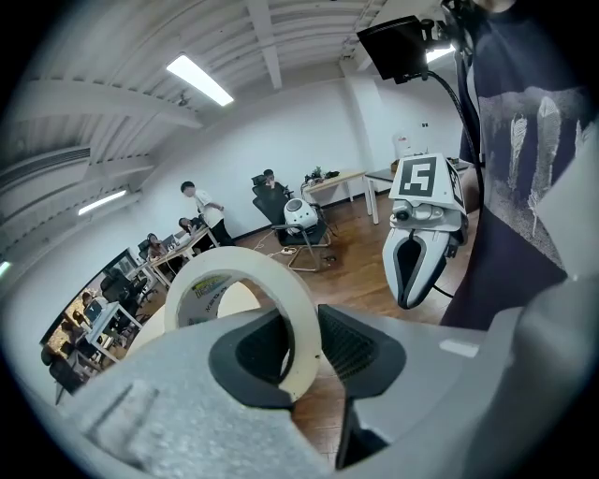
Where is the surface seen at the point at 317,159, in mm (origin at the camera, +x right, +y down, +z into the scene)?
(340, -1574, 2639)

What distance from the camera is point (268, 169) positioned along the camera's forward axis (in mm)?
2429

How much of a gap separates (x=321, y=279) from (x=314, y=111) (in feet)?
9.84

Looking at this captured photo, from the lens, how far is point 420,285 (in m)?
0.14

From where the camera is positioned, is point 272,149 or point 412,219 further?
point 272,149

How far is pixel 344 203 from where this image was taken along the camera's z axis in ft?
10.22

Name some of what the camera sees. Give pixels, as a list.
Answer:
- roll (246, 297)

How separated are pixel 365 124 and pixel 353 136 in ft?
1.11

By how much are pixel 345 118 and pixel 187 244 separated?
3.73 m

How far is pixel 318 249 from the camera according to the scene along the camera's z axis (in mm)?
1939

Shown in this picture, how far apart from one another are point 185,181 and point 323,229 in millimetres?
3189

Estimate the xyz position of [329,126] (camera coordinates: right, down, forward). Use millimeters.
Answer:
(577, -2202, 2366)

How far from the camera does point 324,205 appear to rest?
10.253ft

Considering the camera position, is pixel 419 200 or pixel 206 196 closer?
pixel 419 200

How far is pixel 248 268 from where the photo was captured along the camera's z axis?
0.269 feet

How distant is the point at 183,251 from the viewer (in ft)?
5.84

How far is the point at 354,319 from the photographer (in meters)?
0.07

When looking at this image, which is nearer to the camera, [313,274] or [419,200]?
[419,200]
